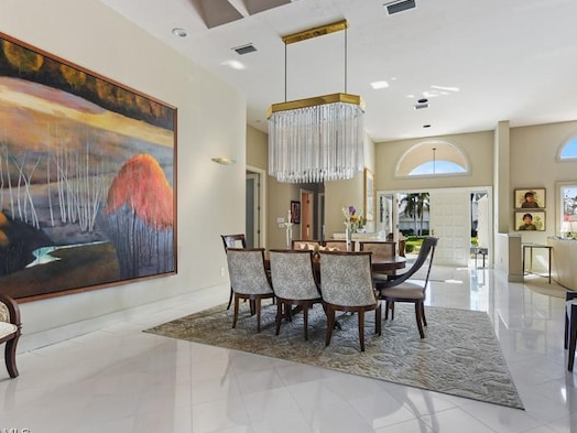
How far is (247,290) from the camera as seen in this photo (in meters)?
3.44

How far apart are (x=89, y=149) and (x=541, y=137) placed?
28.8ft

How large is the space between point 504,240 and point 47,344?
24.8ft

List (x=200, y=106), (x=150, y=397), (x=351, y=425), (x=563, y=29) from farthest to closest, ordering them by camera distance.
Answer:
(x=200, y=106) > (x=563, y=29) > (x=150, y=397) > (x=351, y=425)

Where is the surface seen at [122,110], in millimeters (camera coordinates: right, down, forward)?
(-1844, -1188, 3701)

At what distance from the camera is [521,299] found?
4.74 m

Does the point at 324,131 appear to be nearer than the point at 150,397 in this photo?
No

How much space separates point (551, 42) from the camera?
149 inches

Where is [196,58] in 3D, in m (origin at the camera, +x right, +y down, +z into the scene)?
(-1.29, -2.24, 4.61)

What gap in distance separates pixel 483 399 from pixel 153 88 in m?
4.57

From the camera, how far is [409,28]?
3617 millimetres

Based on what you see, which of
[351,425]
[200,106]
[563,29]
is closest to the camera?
[351,425]

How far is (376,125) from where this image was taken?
291 inches

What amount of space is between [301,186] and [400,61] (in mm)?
4942

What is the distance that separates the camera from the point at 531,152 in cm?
720

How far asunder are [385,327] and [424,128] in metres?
5.75

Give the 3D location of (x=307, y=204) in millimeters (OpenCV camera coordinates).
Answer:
(598, -367, 9524)

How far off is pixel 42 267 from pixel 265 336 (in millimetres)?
2108

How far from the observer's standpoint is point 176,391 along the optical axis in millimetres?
2240

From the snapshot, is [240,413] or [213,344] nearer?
[240,413]

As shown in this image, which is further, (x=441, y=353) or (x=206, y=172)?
(x=206, y=172)

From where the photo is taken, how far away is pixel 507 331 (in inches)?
130

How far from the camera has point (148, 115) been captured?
4.01m
